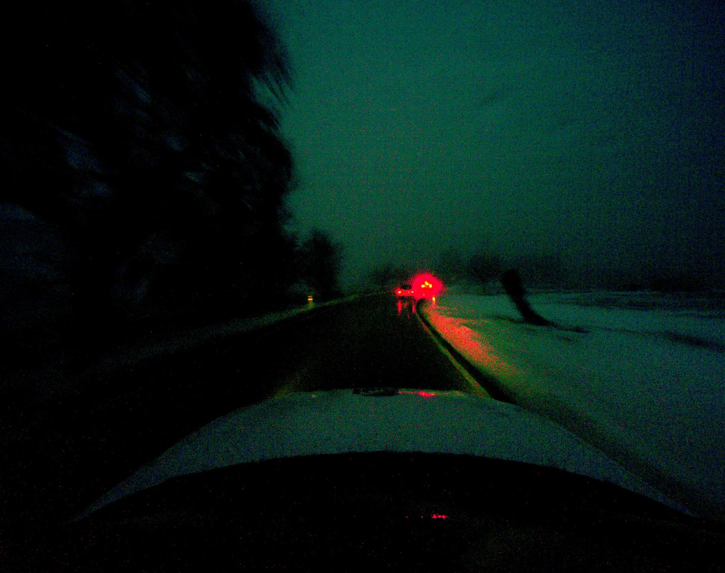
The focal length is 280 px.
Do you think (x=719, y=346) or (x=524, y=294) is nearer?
(x=719, y=346)

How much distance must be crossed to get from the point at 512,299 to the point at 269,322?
9.25 meters

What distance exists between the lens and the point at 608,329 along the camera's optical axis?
8.15 meters

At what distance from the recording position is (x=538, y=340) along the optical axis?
6.91m

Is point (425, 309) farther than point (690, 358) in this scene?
Yes

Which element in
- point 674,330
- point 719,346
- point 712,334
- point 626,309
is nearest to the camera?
point 719,346

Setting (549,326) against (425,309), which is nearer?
(549,326)

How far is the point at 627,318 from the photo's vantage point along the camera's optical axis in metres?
10.3

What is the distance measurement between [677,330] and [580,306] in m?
7.26

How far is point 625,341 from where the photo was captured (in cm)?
668

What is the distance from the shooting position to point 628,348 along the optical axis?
614 centimetres

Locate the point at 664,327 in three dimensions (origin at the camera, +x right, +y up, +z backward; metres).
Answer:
(9.20, -1.23, -8.26)

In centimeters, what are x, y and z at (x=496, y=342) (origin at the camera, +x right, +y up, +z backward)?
(310, -126, -640)

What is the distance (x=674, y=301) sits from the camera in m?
16.8

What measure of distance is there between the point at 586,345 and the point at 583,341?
1.29 ft

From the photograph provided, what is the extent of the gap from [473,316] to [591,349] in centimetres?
565

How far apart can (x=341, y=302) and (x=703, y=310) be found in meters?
19.0

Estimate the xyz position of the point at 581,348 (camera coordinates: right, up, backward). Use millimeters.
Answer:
(4939, -1374, -6172)

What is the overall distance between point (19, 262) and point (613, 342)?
54.3 feet

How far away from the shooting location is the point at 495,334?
24.2 ft

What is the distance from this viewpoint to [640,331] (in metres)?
7.95

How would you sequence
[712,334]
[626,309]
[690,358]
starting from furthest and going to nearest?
[626,309] → [712,334] → [690,358]

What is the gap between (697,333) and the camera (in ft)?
23.9
